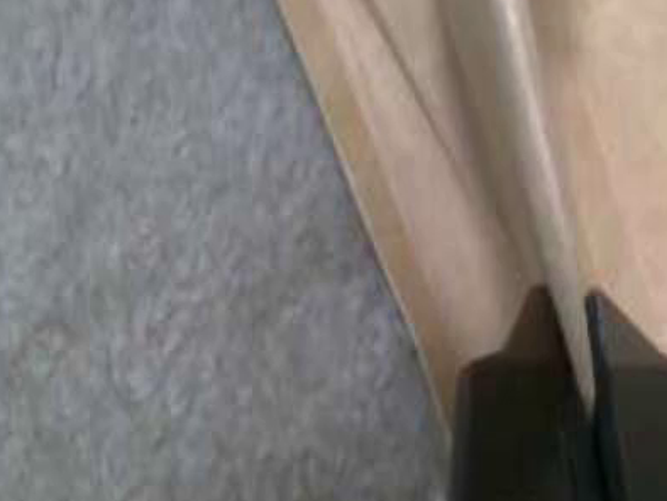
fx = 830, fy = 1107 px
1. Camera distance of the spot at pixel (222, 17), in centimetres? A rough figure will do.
15 centimetres
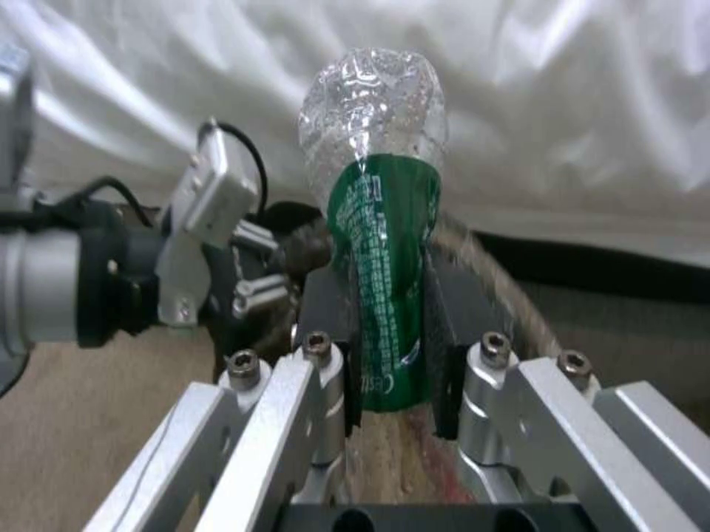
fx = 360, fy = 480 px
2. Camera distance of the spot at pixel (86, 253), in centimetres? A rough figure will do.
25 centimetres
